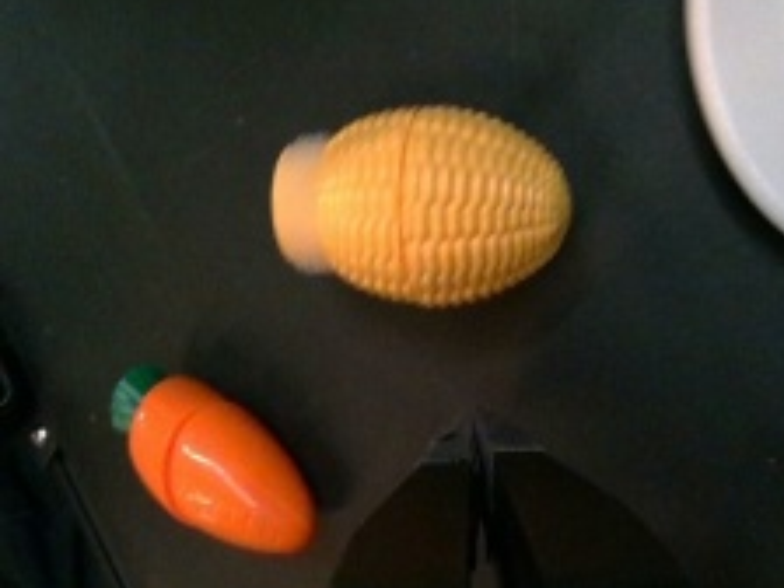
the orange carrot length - 7.6 centimeters
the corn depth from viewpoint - 12.8 centimeters
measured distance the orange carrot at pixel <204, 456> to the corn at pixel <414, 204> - 10.1 centimeters
